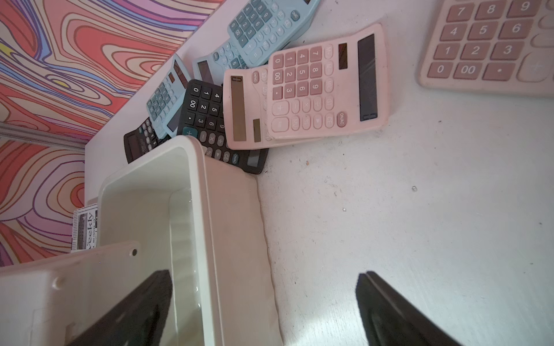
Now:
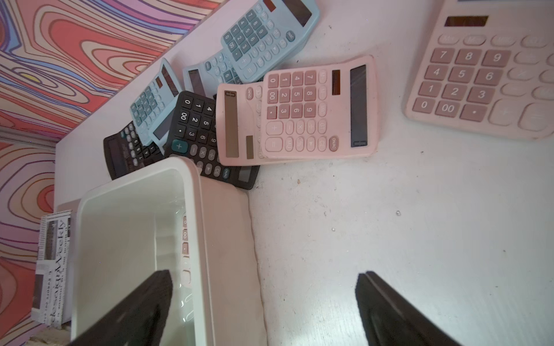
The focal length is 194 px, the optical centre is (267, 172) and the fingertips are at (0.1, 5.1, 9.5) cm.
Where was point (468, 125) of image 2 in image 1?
[493, 86]
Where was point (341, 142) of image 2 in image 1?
[350, 117]
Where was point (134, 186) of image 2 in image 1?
[146, 168]
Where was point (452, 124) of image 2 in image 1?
[473, 87]
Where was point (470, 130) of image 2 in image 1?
[494, 91]
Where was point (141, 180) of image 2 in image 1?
[151, 161]
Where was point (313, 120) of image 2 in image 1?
[320, 97]
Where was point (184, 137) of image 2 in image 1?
[193, 124]
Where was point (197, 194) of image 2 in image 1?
[201, 170]
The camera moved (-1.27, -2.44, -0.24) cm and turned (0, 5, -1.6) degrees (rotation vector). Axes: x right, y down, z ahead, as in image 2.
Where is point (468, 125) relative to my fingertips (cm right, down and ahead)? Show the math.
Match in image 1: (493, 86)
Lens distortion: small, but non-square pixels can throw off triangulation
Estimated depth ~ 20.7 cm
Right of the camera ~ 21.5 cm
Down from the camera ~ -4.7 cm
Offset = (right, down, depth) - fingertips = (21.5, -4.7, 20.7) - (0.1, 5.1, 9.5) = (21.4, -9.8, 11.2) cm
Between the fingers? no
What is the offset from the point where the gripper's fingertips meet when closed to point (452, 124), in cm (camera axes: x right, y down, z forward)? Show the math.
Match in image 1: (473, 87)
Lens distortion: small, but non-square pixels can throw off triangulation
Estimated depth ~ 21.3 cm
Right of the camera ~ 20.3 cm
Down from the camera ~ -5.0 cm
Offset = (right, down, depth) - fingertips = (20.3, -5.0, 21.3) - (0.1, 5.1, 9.5) = (20.2, -10.1, 11.8) cm
Between the fingers? no
